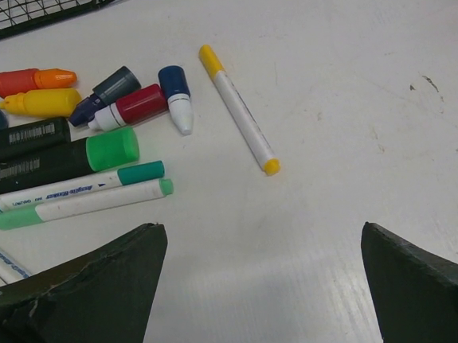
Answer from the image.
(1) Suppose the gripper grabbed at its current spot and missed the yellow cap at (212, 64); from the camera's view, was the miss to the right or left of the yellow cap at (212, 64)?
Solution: Right.
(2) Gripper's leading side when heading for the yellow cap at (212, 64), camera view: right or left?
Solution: Left.
